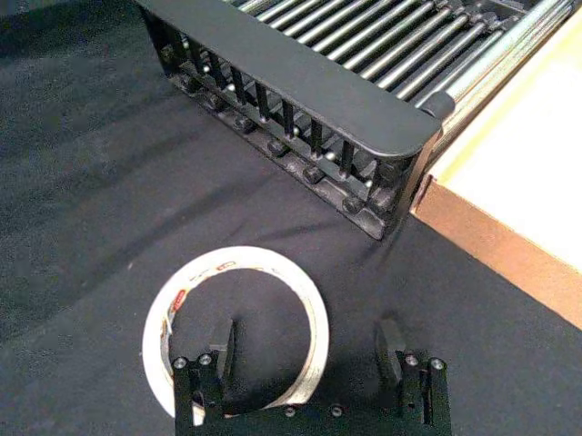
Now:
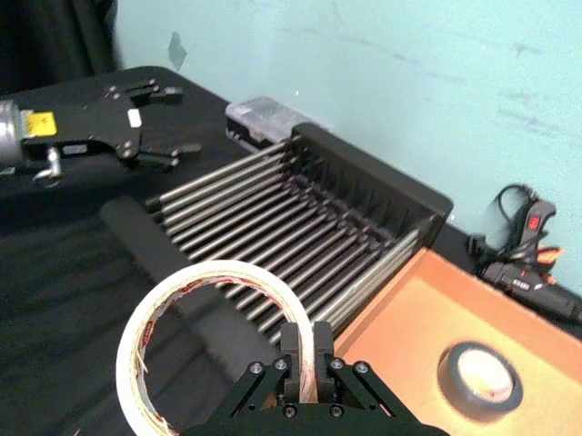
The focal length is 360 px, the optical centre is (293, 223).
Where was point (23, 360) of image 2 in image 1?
[56, 192]
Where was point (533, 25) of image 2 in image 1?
out of view
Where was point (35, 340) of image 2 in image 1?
[66, 171]
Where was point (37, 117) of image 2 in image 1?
out of view
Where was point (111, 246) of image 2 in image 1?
[136, 63]
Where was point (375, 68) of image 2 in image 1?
out of view
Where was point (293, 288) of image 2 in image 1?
[385, 85]
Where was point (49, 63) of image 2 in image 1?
out of view
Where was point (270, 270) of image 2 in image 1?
[349, 67]
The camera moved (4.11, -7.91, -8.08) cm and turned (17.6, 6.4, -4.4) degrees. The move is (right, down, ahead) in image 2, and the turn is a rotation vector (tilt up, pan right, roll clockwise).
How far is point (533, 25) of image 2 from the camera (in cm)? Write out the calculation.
Match in image 1: out of view, so can't triangulate
Depth by eye ≈ 32.3 cm
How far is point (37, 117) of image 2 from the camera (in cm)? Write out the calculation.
Match in image 1: out of view, so can't triangulate
Depth by eye ≈ 32.6 cm
